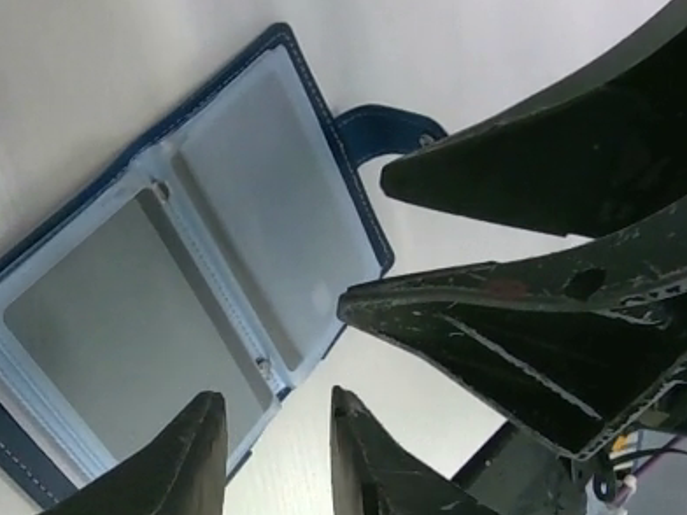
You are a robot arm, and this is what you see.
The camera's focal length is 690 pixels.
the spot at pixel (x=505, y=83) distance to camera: 35.9 cm
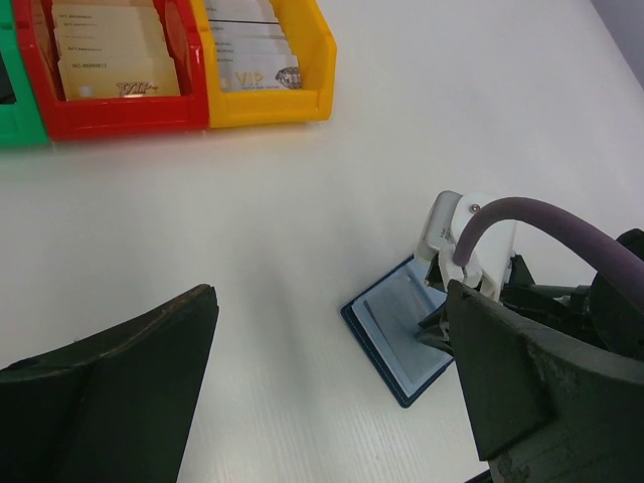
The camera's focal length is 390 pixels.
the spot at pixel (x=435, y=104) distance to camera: 48.6 cm
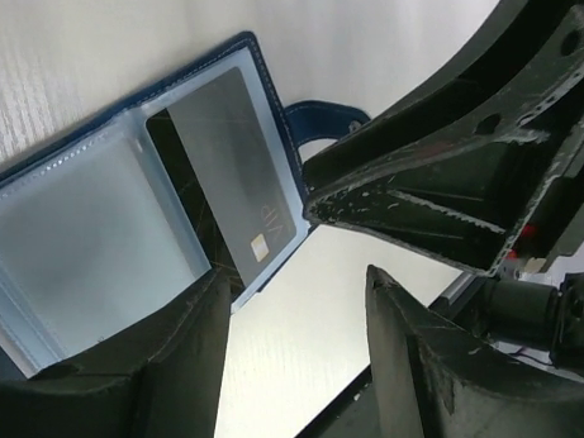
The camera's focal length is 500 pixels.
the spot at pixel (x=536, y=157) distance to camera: 16.9 cm
